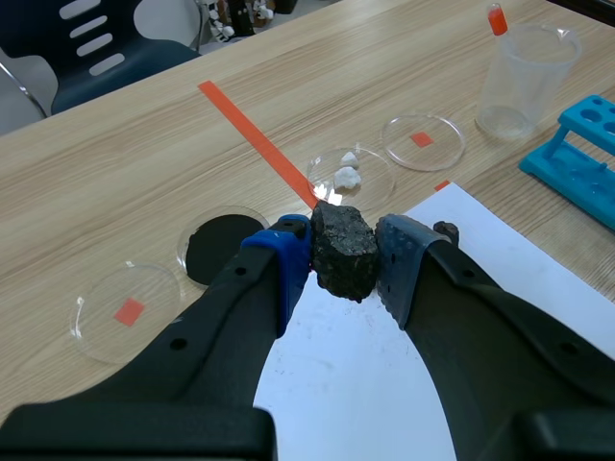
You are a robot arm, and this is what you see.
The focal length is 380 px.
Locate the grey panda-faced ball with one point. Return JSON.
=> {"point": null}
The point at x=494, y=327 vs the point at x=586, y=47: is the first one nearer the camera? Return JSON.
=> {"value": true}
What is the distance between the camera and the rough dark mineral near x=342, y=237? In centimeters, please. Return JSON.
=> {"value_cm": 14.6}
Find the white sheet. Give the pixel, then the depth in centimeters. Return JSON.
=> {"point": [364, 376], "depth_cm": 28.4}
The point at x=118, y=70 is how far from the point at x=540, y=110? In centimeters, please. Return JSON.
=> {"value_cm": 97.6}
